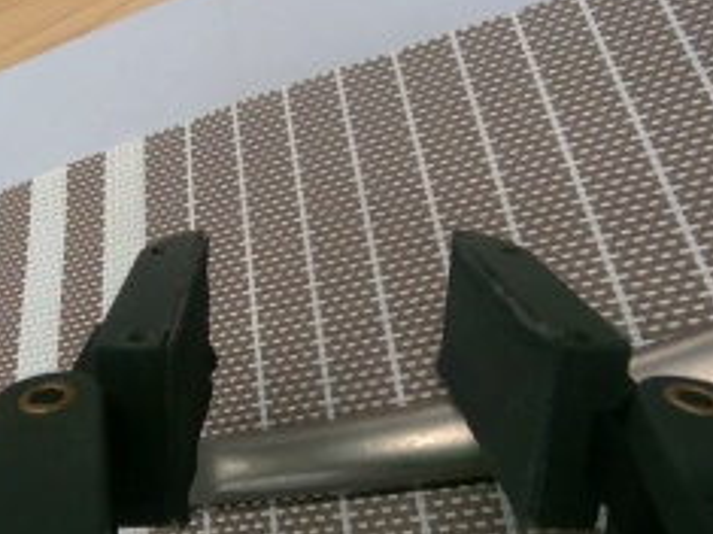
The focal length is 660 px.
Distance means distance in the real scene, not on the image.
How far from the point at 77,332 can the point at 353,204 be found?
0.069 meters

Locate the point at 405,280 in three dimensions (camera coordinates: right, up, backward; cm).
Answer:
(0.9, -0.3, -12.9)

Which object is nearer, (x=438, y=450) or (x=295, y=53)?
(x=438, y=450)

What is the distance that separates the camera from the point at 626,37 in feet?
0.450

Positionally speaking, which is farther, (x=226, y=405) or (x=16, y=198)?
(x=16, y=198)

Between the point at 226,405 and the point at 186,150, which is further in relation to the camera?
the point at 186,150

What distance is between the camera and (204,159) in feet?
0.507

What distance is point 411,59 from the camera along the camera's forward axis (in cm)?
14.9

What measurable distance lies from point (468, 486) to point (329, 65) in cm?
9.8

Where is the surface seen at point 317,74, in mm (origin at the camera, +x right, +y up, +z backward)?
(-10, 46, -155)

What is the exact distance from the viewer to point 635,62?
0.135 meters

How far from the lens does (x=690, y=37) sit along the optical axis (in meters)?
0.134

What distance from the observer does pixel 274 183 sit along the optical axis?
14.6cm

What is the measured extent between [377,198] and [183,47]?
7.6cm

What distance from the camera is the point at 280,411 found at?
4.92 inches

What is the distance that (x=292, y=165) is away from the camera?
14.7 centimetres

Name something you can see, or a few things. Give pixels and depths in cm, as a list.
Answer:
- metal handle [314,459]: 11.2 cm
